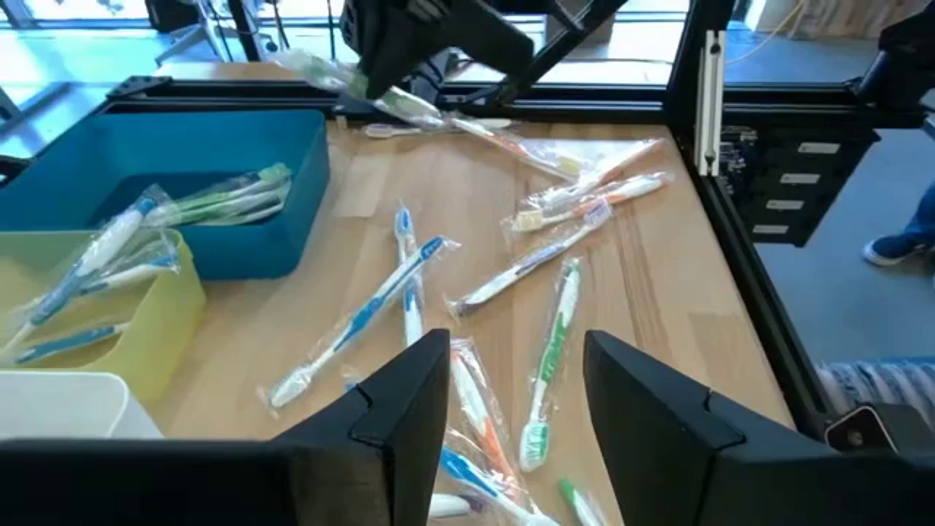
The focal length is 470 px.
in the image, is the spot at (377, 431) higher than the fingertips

No.

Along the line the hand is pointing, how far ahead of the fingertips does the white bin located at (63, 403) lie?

Around 13.3 centimeters forward.

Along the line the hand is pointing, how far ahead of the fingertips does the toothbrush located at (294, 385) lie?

Around 18.8 centimeters forward.

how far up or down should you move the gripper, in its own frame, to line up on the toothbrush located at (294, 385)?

The gripper should go 13.6 centimeters down.

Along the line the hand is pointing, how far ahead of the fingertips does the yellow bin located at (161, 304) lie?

Around 20.2 centimeters forward.

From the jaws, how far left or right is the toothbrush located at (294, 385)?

13.6 centimeters to the left or so.

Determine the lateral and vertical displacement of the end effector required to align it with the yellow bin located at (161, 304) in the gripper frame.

Shift 22.8 centimeters to the left and 8.1 centimeters down.

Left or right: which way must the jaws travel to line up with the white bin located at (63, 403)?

Left, I think.

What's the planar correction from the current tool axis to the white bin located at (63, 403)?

To center the white bin located at (63, 403) on the tool axis, the gripper moves 25.0 centimeters to the left and 11.3 centimeters down.

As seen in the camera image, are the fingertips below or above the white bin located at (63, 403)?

In the camera image, the fingertips are above the white bin located at (63, 403).

